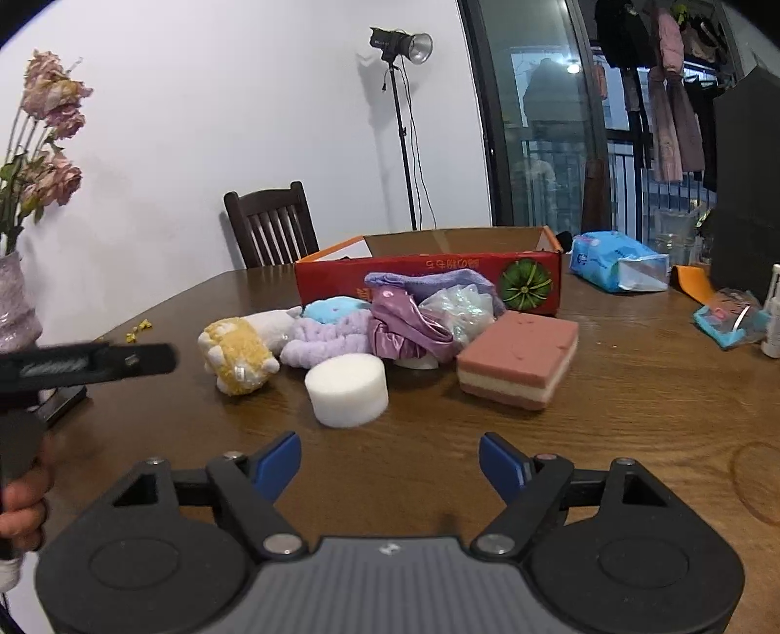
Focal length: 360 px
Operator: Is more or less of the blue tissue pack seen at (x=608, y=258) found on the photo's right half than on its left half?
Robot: more
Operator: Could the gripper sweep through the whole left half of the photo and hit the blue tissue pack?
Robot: no
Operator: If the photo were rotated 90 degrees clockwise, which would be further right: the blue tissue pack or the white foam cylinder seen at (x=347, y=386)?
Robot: the blue tissue pack
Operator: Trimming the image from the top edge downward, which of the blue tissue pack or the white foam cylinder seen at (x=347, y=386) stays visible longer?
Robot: the white foam cylinder
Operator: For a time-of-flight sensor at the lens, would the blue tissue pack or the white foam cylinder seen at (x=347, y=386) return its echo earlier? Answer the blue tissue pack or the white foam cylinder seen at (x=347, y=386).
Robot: the white foam cylinder
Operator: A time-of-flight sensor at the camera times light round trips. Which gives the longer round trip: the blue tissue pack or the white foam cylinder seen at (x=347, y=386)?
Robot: the blue tissue pack
